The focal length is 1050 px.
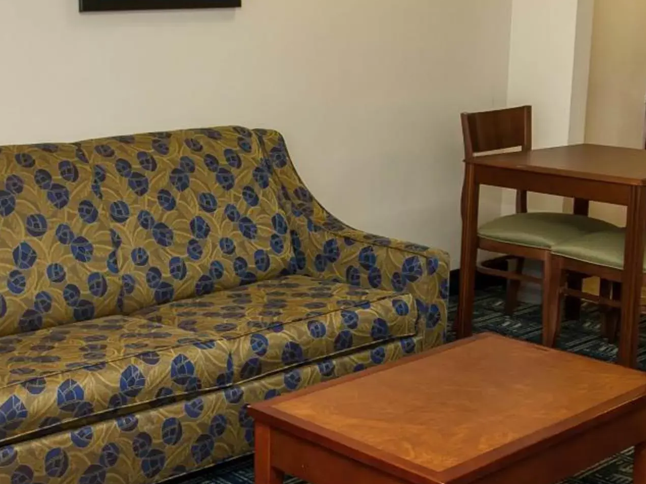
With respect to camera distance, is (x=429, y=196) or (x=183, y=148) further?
(x=429, y=196)

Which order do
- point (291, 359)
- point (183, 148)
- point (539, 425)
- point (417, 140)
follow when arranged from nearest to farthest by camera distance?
point (539, 425), point (291, 359), point (183, 148), point (417, 140)

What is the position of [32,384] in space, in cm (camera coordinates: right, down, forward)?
(-72, 36, 253)

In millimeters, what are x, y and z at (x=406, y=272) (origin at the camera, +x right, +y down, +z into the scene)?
(263, 102, 3501)

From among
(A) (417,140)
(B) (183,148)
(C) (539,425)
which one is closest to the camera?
(C) (539,425)

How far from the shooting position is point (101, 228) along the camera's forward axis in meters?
3.27

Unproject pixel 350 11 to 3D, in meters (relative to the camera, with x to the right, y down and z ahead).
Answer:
(0.10, -0.93, 4.35)

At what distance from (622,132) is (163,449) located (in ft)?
11.5

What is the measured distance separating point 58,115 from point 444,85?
1.96 m

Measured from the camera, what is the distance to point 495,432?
234 centimetres

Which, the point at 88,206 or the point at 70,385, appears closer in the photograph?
the point at 70,385

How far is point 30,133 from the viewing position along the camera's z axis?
11.1ft

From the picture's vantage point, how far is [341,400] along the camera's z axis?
8.23ft

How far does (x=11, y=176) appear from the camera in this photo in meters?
3.16

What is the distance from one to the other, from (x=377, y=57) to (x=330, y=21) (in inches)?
12.1

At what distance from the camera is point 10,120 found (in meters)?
3.34

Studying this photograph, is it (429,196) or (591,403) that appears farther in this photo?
(429,196)

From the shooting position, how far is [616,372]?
109 inches

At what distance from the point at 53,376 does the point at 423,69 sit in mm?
2618

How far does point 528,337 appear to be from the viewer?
4352 millimetres

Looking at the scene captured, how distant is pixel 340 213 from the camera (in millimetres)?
4454

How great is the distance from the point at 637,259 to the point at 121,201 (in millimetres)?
1734

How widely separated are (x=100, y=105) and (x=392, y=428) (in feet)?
5.78
